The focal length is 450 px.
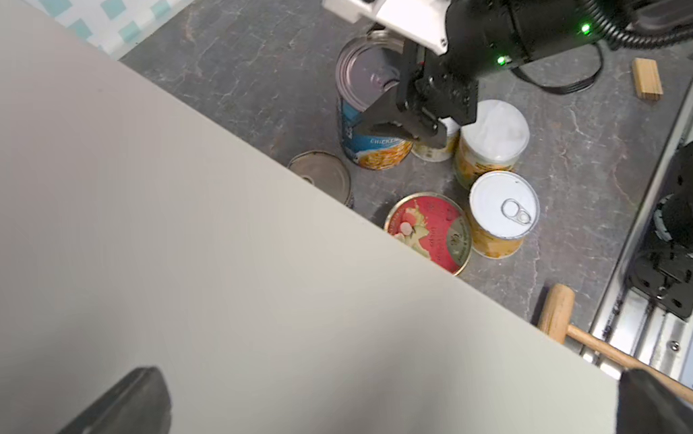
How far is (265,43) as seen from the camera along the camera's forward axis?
0.67 m

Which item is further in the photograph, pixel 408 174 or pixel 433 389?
pixel 408 174

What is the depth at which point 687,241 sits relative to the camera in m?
0.47

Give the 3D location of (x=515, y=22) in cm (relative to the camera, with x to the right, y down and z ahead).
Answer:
(11.0, -11.7, 27.0)

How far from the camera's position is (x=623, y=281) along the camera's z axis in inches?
19.75

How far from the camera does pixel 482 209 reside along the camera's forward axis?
47.9 centimetres

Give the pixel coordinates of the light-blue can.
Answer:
[362,73]

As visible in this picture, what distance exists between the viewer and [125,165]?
0.619ft

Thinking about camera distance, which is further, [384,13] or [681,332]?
[681,332]

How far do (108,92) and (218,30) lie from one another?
1.753 feet

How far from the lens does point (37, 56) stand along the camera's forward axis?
213 mm

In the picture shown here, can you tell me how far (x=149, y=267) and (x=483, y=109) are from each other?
41.6cm

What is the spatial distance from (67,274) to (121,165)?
0.04 m

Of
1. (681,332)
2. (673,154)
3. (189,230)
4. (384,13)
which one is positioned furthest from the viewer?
(673,154)

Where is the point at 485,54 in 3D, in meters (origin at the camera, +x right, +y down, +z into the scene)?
(0.098, -0.107, 0.297)

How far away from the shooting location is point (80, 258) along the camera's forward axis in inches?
6.92

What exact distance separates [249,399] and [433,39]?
24.7 centimetres

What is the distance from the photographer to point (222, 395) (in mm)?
155
